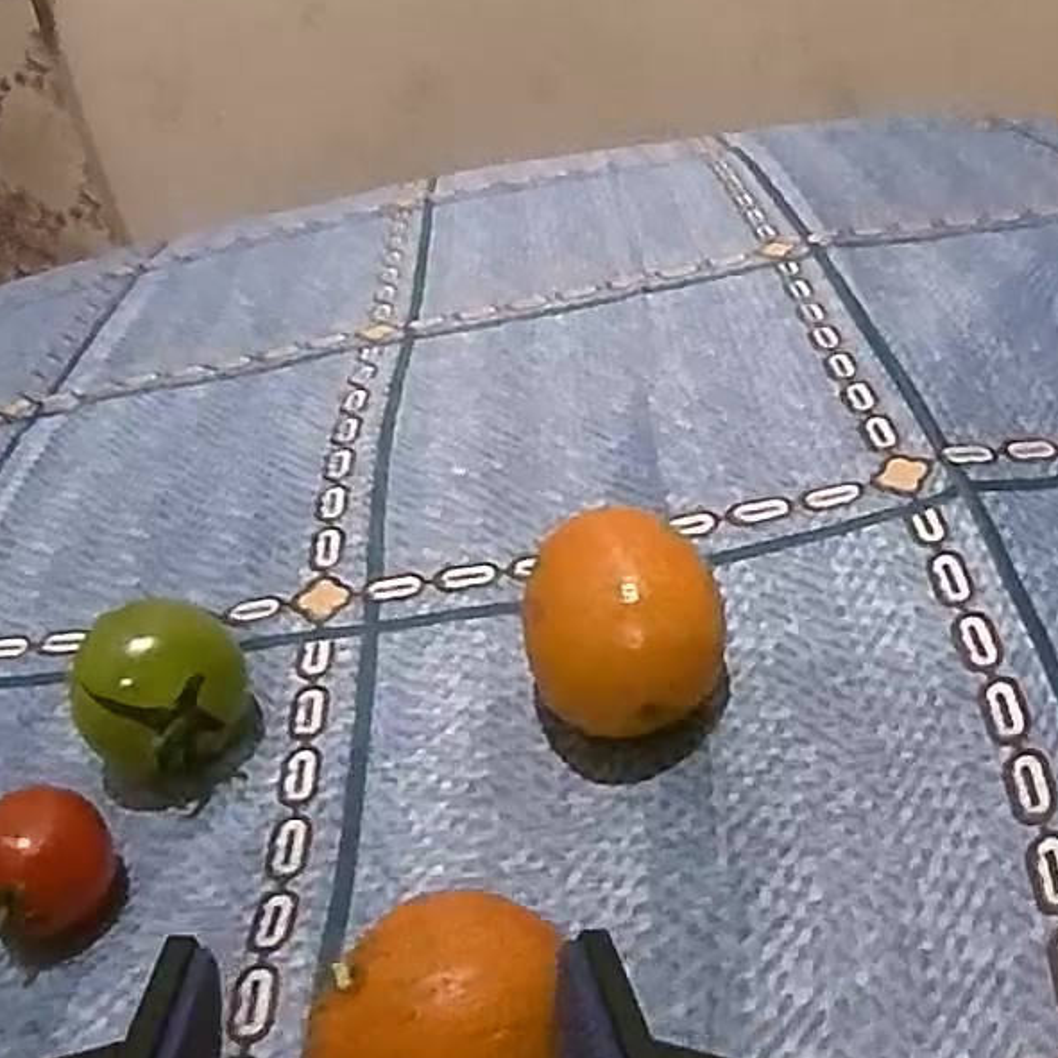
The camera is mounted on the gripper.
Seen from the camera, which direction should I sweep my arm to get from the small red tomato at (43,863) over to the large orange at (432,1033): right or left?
right
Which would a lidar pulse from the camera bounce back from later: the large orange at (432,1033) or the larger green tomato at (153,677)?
the larger green tomato
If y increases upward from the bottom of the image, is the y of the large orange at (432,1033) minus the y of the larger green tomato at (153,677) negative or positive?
negative
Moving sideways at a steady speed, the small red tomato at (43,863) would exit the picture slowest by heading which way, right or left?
right
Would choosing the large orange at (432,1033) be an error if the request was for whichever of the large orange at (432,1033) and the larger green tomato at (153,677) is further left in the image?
yes
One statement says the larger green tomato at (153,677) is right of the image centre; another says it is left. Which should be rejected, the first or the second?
the first
